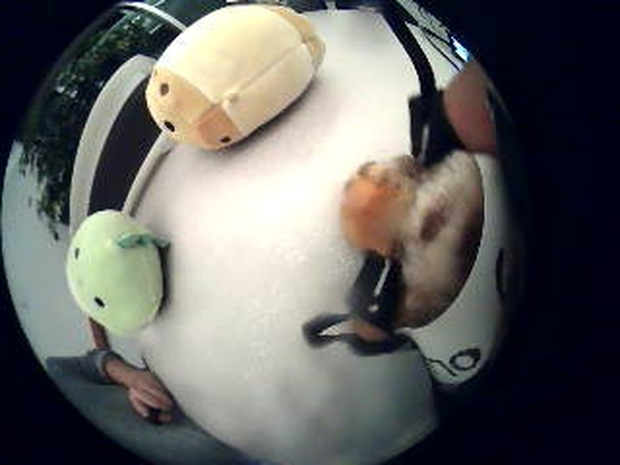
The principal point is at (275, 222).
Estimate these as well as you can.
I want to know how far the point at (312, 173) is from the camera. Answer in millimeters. Approximately 82 millimeters
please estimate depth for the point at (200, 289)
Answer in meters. Approximately 0.103 meters
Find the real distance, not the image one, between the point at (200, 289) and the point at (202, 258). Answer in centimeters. Approximately 2.5 centimeters
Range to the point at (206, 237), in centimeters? Approximately 11.0 centimeters
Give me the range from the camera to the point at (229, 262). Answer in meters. Approximately 0.096 meters
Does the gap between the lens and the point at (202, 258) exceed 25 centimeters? No
